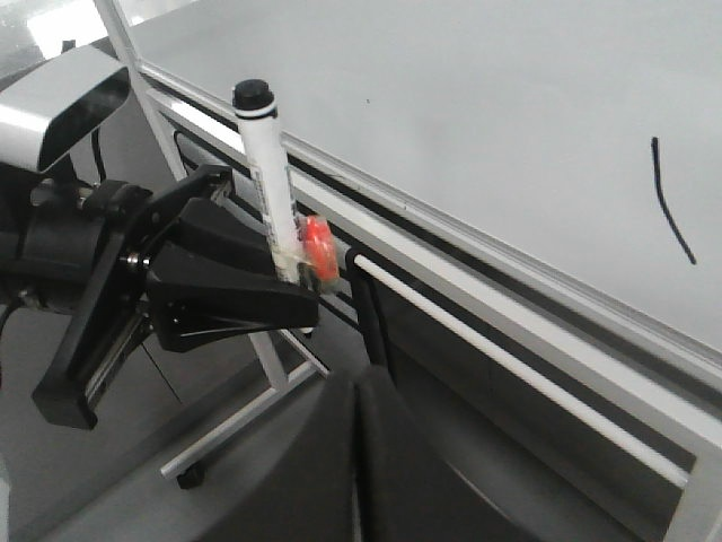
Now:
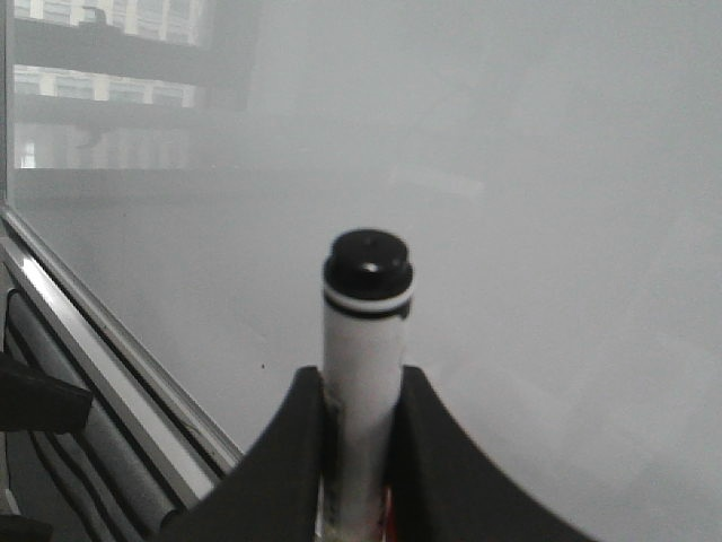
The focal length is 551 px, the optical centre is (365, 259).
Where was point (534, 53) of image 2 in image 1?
out of view
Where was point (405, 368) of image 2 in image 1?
on the gripper
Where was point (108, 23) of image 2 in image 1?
out of view
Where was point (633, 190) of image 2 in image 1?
out of view
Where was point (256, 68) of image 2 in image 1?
out of view
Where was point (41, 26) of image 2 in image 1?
out of view
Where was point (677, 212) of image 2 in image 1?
out of view
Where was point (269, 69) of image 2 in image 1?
out of view
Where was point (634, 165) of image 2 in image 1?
out of view
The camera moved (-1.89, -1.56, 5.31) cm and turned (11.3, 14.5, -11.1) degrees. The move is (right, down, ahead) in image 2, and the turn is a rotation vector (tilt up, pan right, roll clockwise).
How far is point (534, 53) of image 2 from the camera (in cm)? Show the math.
In image 1: out of view, so can't triangulate
Depth by eye ≈ 19.5 cm
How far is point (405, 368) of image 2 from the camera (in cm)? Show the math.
In image 1: it moves with the camera, so can't triangulate
Depth by eye ≈ 11.2 cm
